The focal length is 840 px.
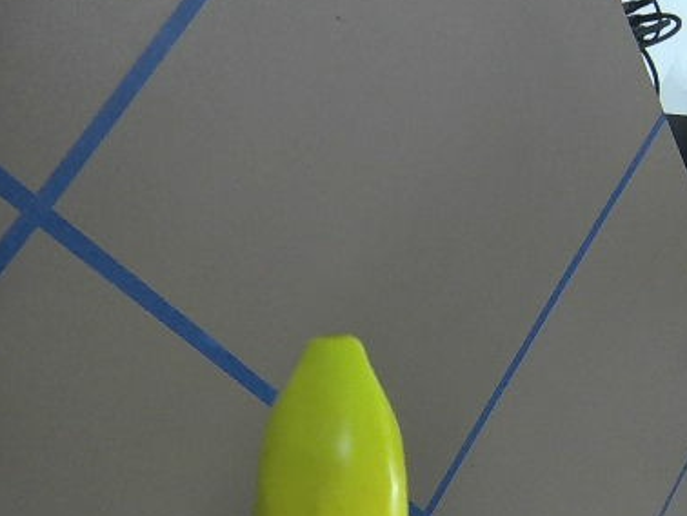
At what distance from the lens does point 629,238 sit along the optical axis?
0.744 meters

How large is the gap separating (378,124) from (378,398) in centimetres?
34.3

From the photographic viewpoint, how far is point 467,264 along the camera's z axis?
0.593 metres

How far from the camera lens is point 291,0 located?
43.8cm

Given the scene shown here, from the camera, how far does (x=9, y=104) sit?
34.7 centimetres

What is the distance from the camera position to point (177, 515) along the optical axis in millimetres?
463

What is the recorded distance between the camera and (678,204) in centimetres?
79.3

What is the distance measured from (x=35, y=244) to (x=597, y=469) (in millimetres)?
609

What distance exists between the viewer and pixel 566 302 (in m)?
0.696

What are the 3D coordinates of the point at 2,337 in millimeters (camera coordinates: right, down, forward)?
(-152, 35, 368)

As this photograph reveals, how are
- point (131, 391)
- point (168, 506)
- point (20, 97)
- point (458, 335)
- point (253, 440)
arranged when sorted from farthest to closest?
point (458, 335)
point (253, 440)
point (168, 506)
point (131, 391)
point (20, 97)

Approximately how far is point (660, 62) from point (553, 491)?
0.466 m

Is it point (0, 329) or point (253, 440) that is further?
point (253, 440)

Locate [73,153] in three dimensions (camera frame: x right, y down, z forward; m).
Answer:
(-0.121, -0.047, 0.373)

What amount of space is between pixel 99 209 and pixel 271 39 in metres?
0.128

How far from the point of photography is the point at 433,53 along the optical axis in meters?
0.521

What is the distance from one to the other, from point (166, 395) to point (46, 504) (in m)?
0.079

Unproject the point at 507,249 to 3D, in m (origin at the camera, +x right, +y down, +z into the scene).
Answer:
(0.119, -0.006, 0.623)

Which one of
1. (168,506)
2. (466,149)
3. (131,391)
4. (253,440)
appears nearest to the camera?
(131,391)

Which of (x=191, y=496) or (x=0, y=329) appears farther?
(x=191, y=496)

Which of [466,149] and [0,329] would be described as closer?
[0,329]

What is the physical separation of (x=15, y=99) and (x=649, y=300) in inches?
24.61

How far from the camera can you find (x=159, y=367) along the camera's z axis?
431 mm
